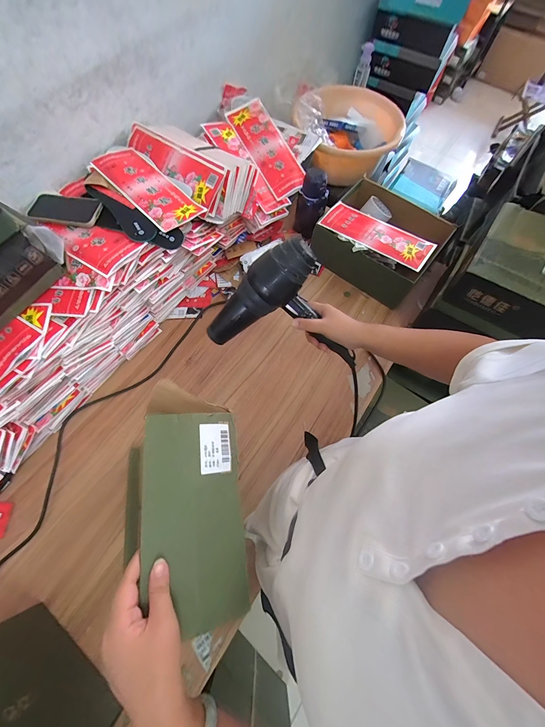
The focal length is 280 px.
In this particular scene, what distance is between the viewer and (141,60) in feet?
2.192

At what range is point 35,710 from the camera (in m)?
0.395

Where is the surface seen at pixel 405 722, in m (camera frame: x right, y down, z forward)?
(0.071, 0.191, 0.147)

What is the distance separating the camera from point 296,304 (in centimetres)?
49.2

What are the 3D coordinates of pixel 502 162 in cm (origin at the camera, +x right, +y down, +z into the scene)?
(100.9, -88.1, 121.5)

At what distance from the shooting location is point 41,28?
0.512 m

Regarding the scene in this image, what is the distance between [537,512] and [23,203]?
3.123 ft

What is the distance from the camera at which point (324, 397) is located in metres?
0.745

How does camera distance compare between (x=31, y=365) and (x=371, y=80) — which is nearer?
(x=31, y=365)

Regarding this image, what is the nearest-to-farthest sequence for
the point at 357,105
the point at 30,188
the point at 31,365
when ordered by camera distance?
the point at 31,365 → the point at 30,188 → the point at 357,105

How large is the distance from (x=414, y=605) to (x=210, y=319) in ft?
2.465

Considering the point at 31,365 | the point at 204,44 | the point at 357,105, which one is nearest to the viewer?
the point at 31,365

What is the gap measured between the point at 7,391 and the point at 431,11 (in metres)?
2.040

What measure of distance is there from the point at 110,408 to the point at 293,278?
58.0 centimetres

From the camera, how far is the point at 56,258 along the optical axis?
53.6cm

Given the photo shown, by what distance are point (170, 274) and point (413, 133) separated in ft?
6.843

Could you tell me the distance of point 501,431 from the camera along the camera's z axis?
0.216 meters

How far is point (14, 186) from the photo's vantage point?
594mm

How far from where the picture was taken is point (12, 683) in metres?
0.401

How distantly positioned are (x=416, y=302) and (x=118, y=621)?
3.018 feet

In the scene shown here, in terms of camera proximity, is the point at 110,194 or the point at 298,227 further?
the point at 298,227

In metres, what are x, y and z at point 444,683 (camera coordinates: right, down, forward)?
(0.090, 0.168, 0.145)
